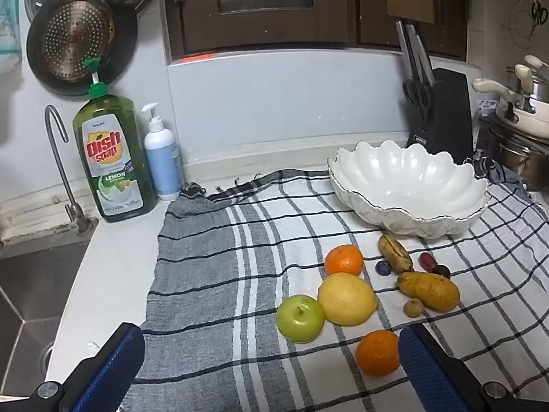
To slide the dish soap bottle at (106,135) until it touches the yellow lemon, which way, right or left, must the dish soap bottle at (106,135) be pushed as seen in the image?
Right
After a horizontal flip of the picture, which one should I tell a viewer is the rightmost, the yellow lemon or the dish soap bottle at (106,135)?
The dish soap bottle
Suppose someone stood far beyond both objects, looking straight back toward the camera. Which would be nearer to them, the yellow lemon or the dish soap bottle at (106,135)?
The dish soap bottle
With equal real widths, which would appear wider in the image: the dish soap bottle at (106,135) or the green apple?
The green apple
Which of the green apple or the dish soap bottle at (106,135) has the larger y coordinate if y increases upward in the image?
The dish soap bottle
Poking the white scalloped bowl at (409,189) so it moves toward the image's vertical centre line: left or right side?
Right
